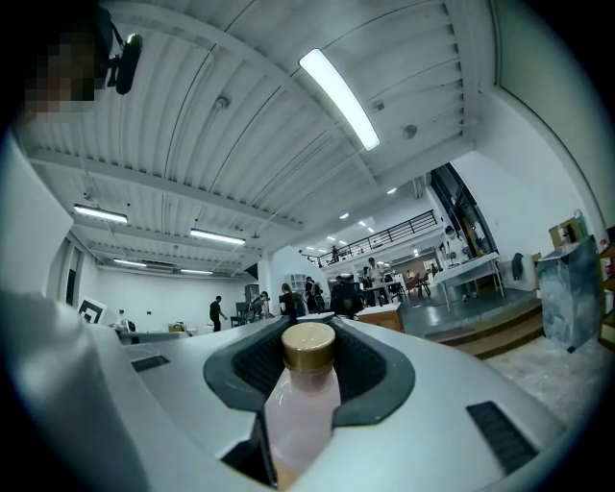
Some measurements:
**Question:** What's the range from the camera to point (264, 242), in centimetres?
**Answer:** 414.8

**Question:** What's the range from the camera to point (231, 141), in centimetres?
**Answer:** 137.2

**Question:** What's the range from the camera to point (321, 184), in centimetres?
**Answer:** 242.1

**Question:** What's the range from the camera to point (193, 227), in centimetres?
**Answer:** 277.9

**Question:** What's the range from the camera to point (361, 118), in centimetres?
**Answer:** 107.7

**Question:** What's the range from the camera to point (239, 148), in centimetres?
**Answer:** 149.0

